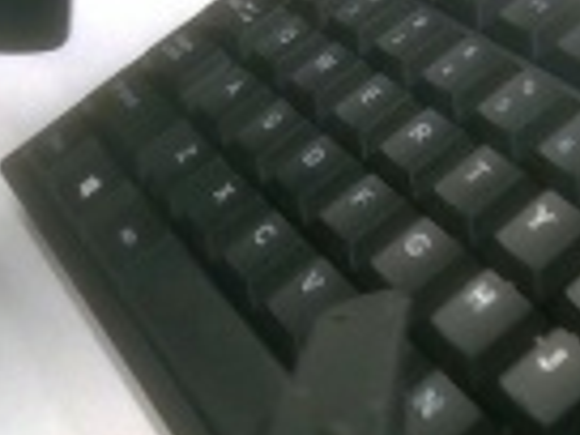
Say which is nearer to the lens: pixel (492, 189) or pixel (518, 364).
1. pixel (492, 189) 2. pixel (518, 364)
2. pixel (518, 364)
What's the z-distance of pixel (313, 266) from the camera?
1. 4 centimetres 2. 18 centimetres 3. 38 centimetres 4. 8 centimetres
2. 18 centimetres
Please give distance of pixel (492, 432) from pixel (548, 164).
1. 6 centimetres 2. 4 centimetres
1. 6 centimetres
depth of pixel (381, 334)
1. 13 centimetres 2. 9 centimetres
2. 9 centimetres
Find the real distance, not the image one, between pixel (381, 334) and pixel (518, 364).
1. 6 centimetres 2. 11 centimetres
1. 6 centimetres
Which sits closer to the camera, pixel (548, 164) or pixel (492, 432), in this frame?
1. pixel (492, 432) 2. pixel (548, 164)
1. pixel (492, 432)
Give me the depth of pixel (121, 78).
1. 13 centimetres 2. 48 centimetres 3. 7 centimetres 4. 25 centimetres
4. 25 centimetres
